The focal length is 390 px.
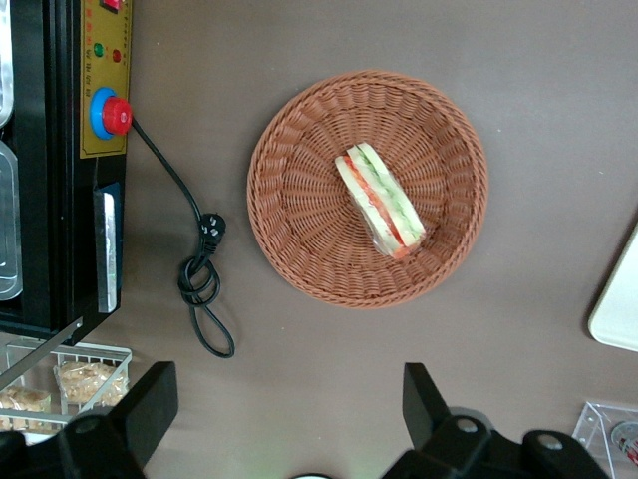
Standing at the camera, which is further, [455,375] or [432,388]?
[455,375]

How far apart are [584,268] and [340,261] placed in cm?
35.0

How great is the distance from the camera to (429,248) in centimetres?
52.2

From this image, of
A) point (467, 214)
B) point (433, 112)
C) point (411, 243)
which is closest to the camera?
point (411, 243)

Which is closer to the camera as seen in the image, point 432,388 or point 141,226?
point 432,388

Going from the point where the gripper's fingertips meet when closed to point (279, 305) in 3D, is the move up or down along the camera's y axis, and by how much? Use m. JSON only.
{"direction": "down", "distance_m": 0.039}

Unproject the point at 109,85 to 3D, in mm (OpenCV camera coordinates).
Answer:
(-241, -181, 436)

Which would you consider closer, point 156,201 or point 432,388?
point 432,388

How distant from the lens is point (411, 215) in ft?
1.384

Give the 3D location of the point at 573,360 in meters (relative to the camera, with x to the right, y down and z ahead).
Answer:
(0.388, 0.178, 0.591)

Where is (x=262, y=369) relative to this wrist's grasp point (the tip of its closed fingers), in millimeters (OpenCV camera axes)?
(-81, 145, 447)

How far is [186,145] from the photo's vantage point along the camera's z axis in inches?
20.23

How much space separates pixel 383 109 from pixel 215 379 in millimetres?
478

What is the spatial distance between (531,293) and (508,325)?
0.058 meters

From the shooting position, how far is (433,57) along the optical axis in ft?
1.561

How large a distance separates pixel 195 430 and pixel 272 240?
380 millimetres

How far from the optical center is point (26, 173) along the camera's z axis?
40.0 cm

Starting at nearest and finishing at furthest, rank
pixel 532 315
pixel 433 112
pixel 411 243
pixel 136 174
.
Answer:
pixel 411 243, pixel 433 112, pixel 136 174, pixel 532 315

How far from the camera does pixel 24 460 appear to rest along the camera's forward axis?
0.098m

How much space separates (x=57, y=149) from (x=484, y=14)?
505 millimetres

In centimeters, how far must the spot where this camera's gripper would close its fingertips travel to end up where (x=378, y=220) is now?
28.9

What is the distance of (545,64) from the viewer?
0.475m

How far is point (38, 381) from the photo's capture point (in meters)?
0.623

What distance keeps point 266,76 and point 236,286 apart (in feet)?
0.960

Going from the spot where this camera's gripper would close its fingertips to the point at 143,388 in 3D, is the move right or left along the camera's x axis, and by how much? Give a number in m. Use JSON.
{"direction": "left", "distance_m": 0.046}

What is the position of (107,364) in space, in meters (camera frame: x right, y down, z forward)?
(-0.335, 0.188, 0.601)

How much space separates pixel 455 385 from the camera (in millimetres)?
609
